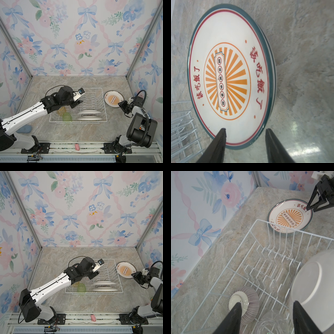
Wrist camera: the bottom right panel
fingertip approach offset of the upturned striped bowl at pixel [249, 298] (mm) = 139
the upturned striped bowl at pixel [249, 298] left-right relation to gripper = left
